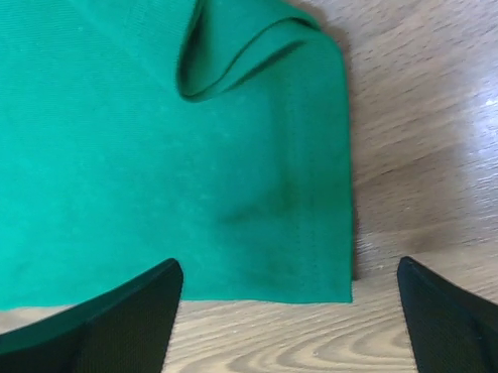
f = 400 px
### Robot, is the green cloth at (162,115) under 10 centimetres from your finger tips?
Yes.

